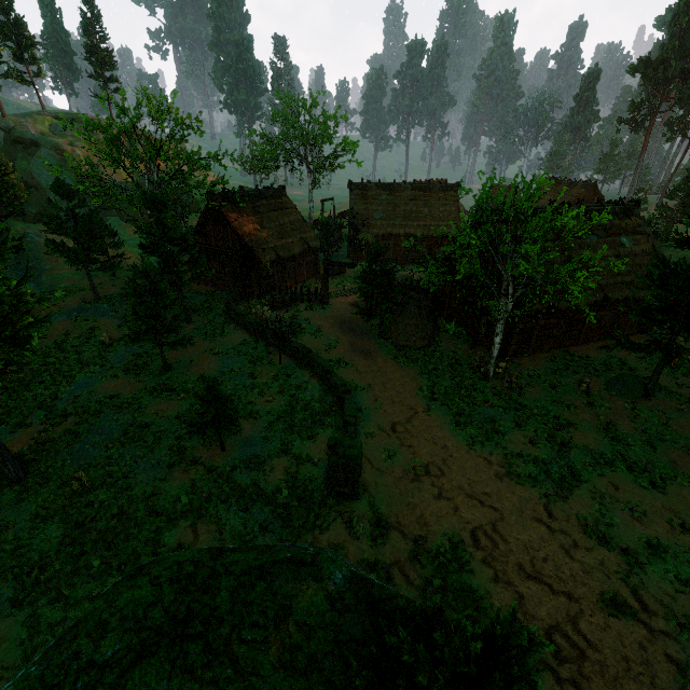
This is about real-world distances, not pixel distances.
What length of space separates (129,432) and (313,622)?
13.2m

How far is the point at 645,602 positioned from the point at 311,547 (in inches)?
377

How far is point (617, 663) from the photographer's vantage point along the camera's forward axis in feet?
26.8

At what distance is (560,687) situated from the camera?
7777mm

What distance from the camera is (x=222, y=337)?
22.7m

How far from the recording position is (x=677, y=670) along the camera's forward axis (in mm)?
8062

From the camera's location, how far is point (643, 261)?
71.6 feet

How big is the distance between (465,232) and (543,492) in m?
13.0

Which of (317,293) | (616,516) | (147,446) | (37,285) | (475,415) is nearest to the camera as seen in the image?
(616,516)

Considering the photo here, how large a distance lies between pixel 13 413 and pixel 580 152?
104030mm

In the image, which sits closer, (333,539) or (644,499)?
(333,539)

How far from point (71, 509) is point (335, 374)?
1142 cm

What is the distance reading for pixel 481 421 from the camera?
52.8 ft

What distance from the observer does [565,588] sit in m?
9.74

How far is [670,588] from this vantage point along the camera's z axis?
959cm

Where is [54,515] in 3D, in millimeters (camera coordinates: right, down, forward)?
(-9731, 5723, 11555)

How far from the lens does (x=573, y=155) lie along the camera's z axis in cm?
7988

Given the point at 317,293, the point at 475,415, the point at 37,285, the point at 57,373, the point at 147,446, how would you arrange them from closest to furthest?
the point at 147,446
the point at 475,415
the point at 57,373
the point at 317,293
the point at 37,285

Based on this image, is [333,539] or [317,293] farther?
[317,293]

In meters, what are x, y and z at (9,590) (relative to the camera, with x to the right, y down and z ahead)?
(-9.04, 6.60, 9.29)

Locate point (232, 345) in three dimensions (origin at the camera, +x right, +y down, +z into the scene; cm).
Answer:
(-710, 3, 2175)

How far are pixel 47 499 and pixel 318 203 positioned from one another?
253 ft

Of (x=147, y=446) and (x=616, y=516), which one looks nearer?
(x=616, y=516)
